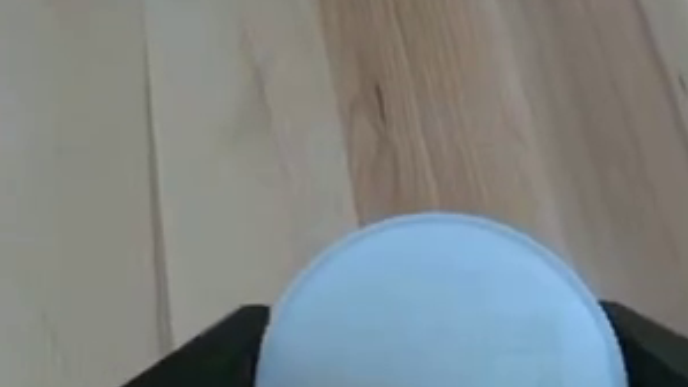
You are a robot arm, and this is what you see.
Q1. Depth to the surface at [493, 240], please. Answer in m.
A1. 0.092

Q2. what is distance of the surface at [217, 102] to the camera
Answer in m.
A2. 0.177

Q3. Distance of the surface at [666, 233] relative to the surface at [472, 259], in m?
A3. 0.087

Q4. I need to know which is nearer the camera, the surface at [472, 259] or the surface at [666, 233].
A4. surface at [472, 259]

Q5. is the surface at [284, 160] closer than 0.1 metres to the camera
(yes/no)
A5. no

